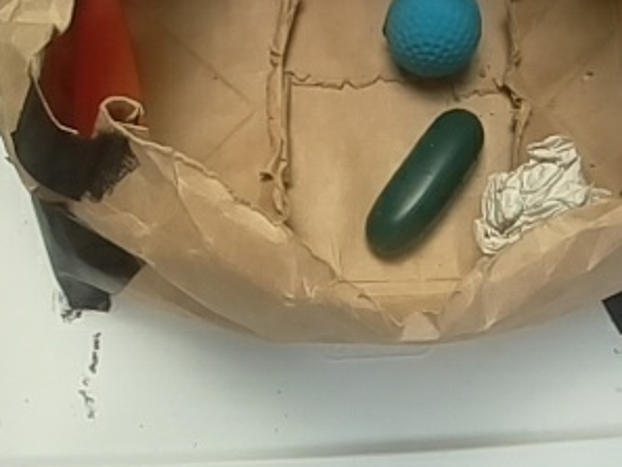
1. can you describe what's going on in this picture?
an open brown paper bag or paper-lined container sits on a white surface, seen from above. inside are a blue dimpled ball, a dark green rounded capsule-shaped object and a crumpled whitish wad. there's also something smooth and red at the left, near some black tape-like patches.
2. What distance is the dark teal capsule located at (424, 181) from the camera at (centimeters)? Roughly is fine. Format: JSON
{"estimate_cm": 30}
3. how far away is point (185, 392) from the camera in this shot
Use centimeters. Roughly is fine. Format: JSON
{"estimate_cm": 30}
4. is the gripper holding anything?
nothing that i can see
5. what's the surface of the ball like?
it's covered in small dimples, like a golf ball.
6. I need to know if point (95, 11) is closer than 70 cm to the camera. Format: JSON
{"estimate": true}
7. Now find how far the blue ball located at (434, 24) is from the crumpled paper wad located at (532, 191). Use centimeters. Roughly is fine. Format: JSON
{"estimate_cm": 8}
